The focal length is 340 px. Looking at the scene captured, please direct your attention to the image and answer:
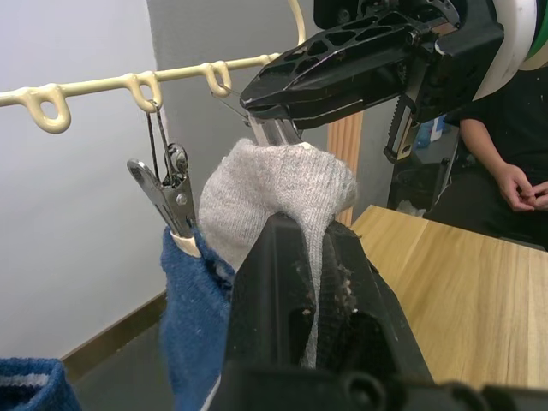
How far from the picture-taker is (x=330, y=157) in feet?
0.301

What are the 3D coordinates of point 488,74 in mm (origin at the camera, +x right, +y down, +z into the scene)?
(86, -52, 131)

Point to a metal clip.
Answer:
[172, 191]

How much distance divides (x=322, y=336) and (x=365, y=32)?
0.102m

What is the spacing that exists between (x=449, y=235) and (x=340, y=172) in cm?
45.2

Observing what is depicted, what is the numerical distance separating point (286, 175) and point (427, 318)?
33.1cm

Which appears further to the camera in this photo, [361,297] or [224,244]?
[224,244]

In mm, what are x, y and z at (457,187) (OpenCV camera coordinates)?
(516, -50, 921)

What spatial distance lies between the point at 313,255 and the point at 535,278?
455mm

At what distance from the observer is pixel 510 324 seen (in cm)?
34.5

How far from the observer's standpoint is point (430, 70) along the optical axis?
0.115m

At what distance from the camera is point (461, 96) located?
0.443 ft

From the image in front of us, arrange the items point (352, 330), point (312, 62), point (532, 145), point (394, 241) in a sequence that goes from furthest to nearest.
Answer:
point (532, 145) → point (394, 241) → point (312, 62) → point (352, 330)

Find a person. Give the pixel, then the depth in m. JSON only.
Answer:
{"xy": [505, 145], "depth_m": 0.889}

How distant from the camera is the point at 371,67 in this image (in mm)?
116

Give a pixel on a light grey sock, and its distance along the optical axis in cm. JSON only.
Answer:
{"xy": [274, 183], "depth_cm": 9.4}

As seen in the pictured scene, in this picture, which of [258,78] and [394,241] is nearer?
[258,78]

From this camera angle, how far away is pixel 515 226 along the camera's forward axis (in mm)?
875

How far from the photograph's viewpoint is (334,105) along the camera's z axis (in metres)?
0.125

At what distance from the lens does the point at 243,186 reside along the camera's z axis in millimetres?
106
